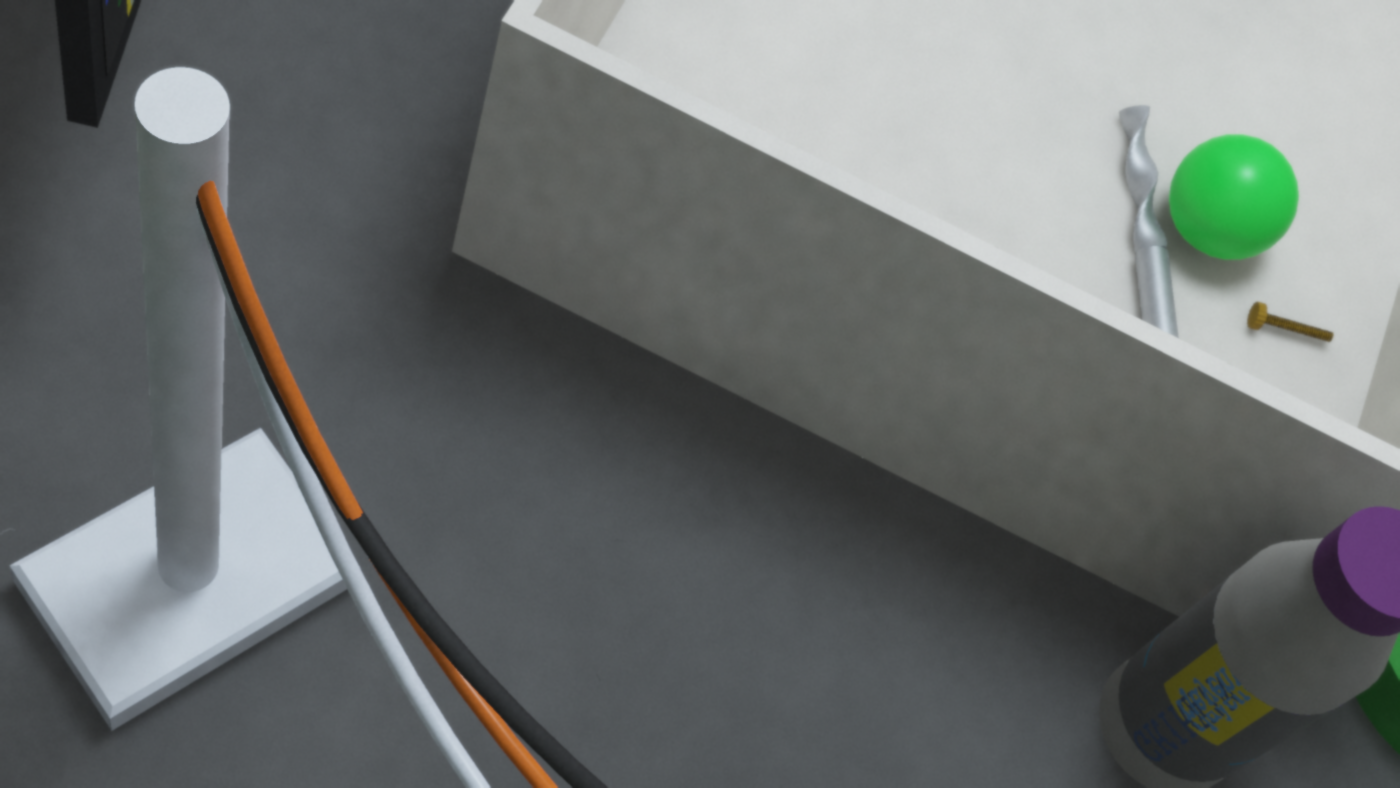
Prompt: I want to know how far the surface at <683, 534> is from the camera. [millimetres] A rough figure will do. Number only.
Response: 604

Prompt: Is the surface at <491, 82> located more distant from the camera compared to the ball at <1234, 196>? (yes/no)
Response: No

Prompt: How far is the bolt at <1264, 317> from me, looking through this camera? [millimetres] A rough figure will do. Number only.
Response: 675

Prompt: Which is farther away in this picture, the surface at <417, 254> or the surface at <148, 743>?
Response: surface at <417, 254>

